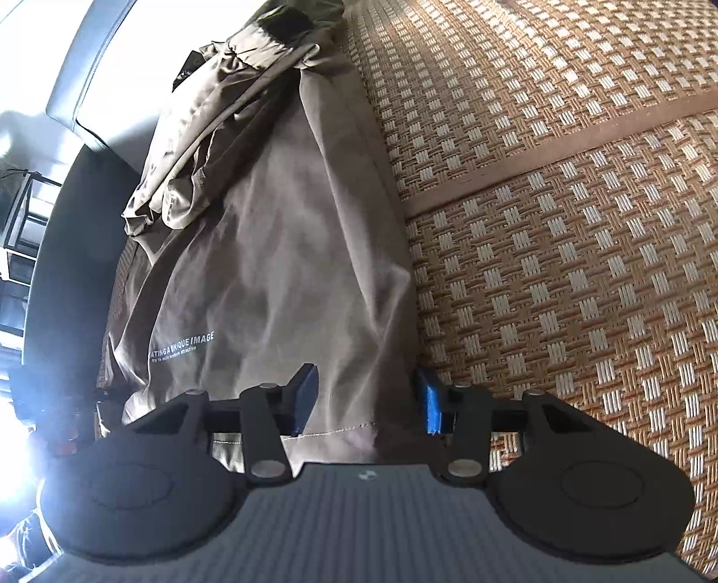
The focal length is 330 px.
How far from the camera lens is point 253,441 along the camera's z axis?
69mm

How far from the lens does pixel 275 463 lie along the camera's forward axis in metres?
0.061

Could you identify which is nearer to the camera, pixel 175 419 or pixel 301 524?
pixel 301 524

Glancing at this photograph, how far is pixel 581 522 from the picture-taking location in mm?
39

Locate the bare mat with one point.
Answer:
(584, 269)

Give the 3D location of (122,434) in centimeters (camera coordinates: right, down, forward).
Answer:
(-5.8, 2.9, 5.9)

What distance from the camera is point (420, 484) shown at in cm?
5.5

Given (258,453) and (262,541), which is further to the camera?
(258,453)

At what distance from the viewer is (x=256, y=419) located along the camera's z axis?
79mm

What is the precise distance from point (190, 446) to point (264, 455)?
17mm

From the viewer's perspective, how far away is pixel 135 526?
0.036 metres

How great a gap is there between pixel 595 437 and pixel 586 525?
2.8 cm

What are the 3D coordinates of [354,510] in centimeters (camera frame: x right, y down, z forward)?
(-0.2, 3.4, 4.9)

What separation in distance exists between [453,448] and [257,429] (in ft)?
0.151

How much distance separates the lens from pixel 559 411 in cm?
8.0

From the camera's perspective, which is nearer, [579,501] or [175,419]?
[579,501]

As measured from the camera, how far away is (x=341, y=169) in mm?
193

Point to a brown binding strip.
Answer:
[561, 152]

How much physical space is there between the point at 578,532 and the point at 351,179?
0.198 meters
